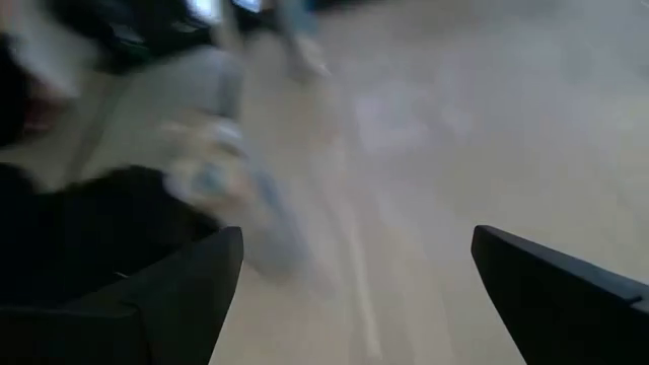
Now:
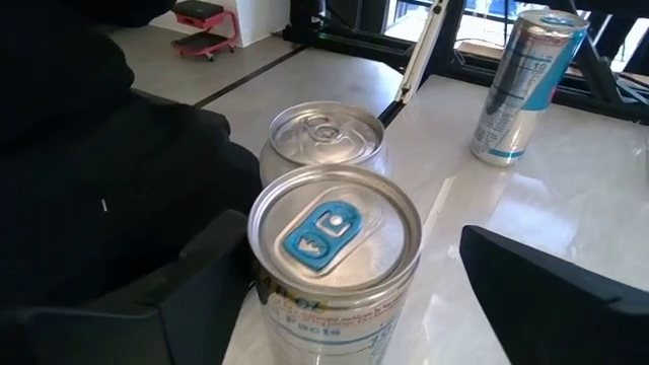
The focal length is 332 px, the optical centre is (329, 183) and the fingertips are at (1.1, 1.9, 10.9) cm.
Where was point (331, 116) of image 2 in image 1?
[199, 126]
